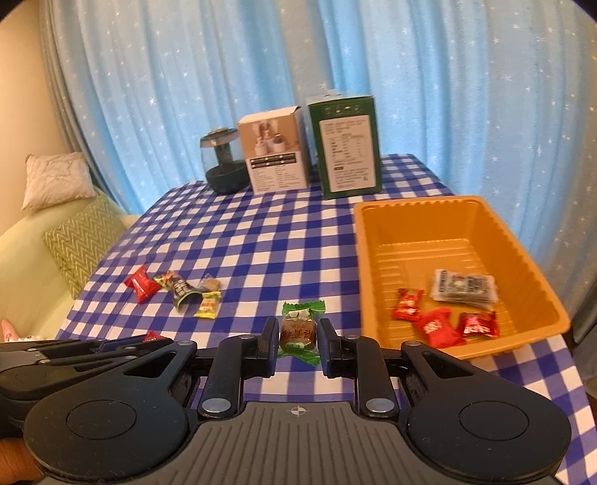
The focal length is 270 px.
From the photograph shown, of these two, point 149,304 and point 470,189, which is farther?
point 470,189

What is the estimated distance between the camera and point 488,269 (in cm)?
32.5

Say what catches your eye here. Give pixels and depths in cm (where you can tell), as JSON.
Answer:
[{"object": "pale flat packet", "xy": [465, 287], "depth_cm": 29.2}, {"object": "green zigzag cushion", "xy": [80, 239], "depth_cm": 102.2}, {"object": "pale pillow", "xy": [56, 179]}, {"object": "green-wrapped candy", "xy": [300, 330], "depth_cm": 13.9}]

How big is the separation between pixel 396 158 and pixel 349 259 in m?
0.46

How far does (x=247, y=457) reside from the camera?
4.2cm

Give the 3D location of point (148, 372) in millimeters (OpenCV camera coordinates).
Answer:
(-47, 36, 73)

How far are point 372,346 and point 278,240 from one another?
0.40m

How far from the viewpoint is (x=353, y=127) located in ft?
1.57

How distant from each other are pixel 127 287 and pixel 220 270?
0.20 meters

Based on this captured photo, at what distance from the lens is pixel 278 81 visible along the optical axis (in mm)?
803

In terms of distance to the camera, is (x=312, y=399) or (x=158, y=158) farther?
(x=158, y=158)

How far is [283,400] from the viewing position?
258mm

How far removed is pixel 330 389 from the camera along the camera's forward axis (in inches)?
10.19

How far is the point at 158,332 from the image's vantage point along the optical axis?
0.36m

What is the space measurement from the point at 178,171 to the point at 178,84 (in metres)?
0.39

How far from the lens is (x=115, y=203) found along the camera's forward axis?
1.34 metres

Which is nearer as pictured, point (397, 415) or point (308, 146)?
point (397, 415)

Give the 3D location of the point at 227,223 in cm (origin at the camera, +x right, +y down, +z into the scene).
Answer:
(-14.9, -7.4, 57.4)
